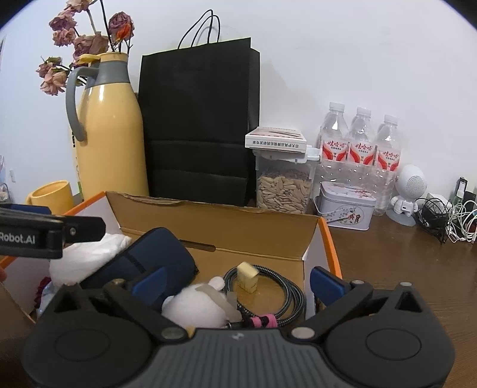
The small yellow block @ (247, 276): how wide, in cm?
2.6 centimeters wide.
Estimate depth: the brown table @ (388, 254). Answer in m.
Estimated at 0.304 meters.
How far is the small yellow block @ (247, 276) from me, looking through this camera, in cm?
It's roughly 22.0 centimeters from the lens.
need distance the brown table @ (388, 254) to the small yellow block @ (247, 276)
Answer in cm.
Around 25.2 centimeters.
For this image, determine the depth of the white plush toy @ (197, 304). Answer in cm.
Estimated at 15.9 centimeters.
